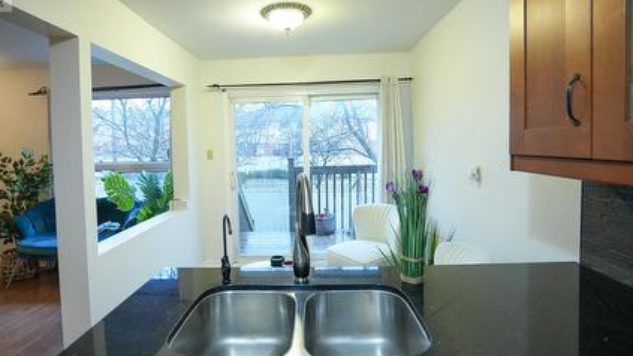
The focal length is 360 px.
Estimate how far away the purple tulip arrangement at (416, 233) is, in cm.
126.1
